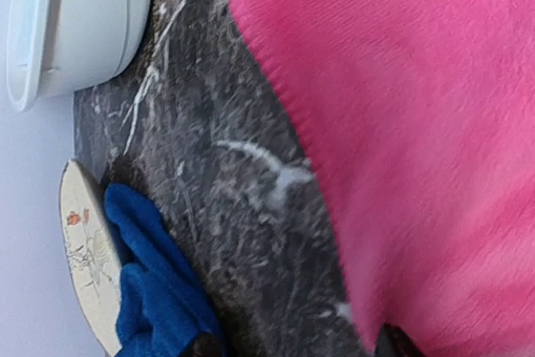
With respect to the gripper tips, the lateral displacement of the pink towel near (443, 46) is 1.5 inches right.
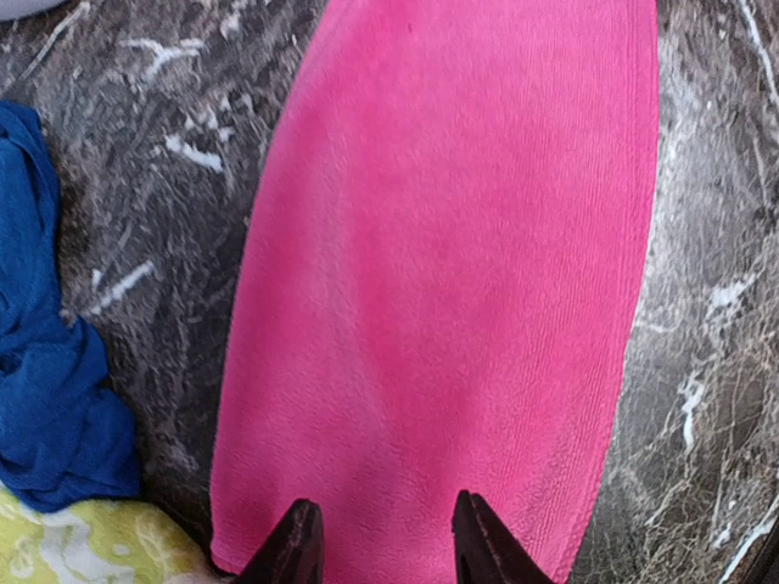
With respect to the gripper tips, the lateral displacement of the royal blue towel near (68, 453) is 5.9 inches left.
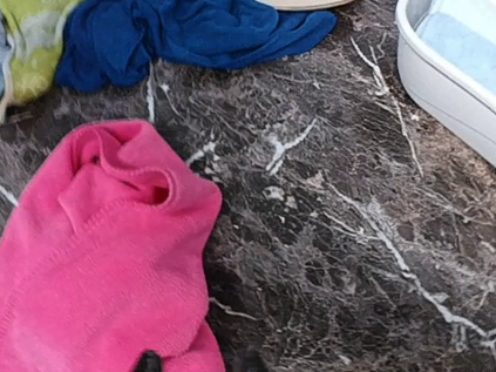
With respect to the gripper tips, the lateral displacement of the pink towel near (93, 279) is 2.4 inches left.
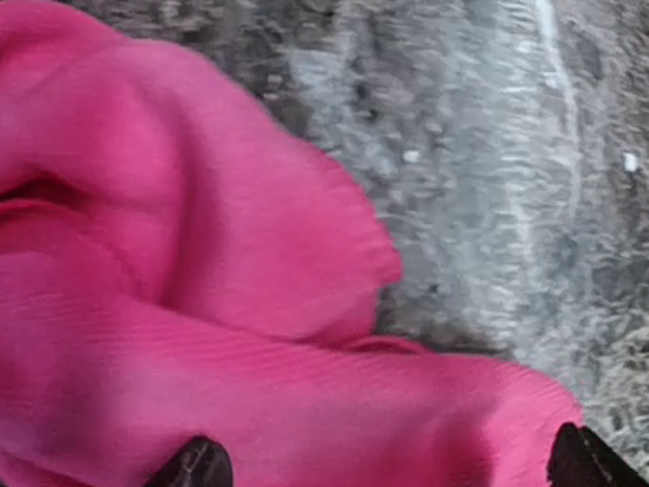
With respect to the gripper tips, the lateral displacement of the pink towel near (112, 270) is 2.2 inches left.
